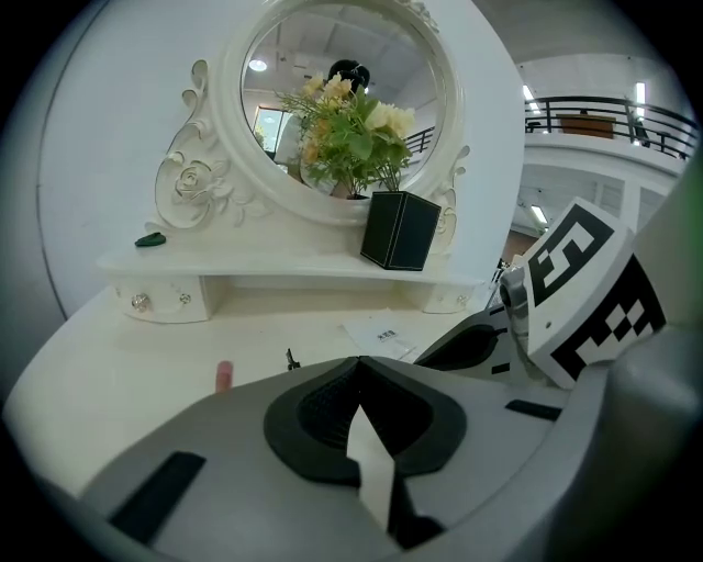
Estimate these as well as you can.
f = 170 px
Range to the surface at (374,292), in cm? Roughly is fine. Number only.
38
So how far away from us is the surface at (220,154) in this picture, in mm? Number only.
181
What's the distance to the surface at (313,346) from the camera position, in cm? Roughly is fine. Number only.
20
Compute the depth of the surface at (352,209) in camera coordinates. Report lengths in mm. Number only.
289
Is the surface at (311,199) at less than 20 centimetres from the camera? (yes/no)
no
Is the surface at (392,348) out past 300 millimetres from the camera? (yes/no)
no
